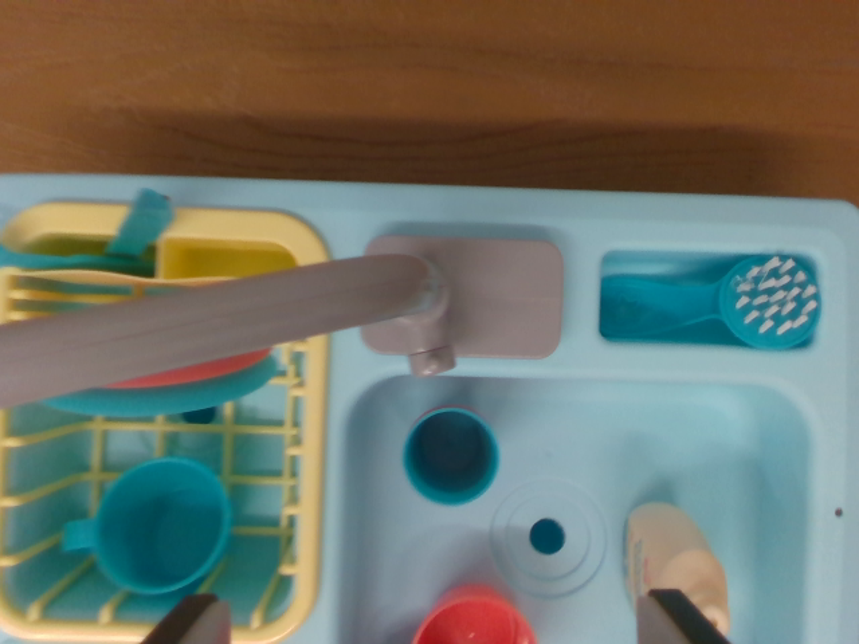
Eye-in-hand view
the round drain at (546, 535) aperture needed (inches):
2.3
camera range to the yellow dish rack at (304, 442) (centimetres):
34.4
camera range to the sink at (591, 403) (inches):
16.2
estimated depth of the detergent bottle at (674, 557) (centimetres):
34.1
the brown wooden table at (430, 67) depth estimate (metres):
0.455
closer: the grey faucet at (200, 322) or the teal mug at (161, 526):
grey faucet
